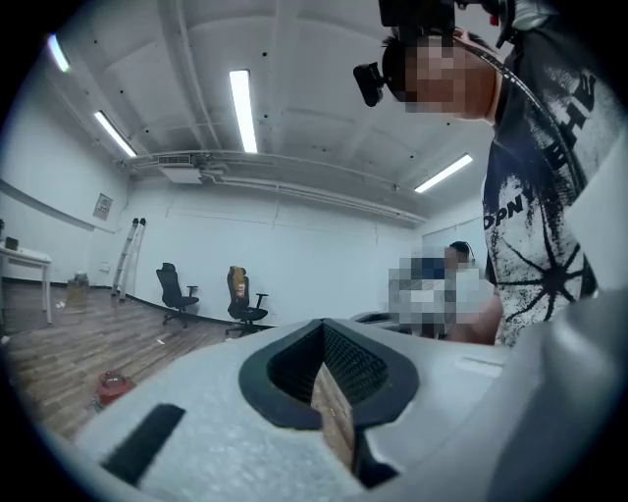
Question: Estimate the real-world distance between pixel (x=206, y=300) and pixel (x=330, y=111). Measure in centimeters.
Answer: 427.0 centimeters

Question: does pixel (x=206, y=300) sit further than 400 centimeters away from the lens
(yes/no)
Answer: no

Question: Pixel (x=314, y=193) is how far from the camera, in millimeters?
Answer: 2894 millimeters

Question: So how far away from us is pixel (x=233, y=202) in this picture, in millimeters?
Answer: 2993 millimeters

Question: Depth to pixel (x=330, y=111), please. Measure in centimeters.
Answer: 201.0 centimeters

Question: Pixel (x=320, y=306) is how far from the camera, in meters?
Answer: 2.999 meters

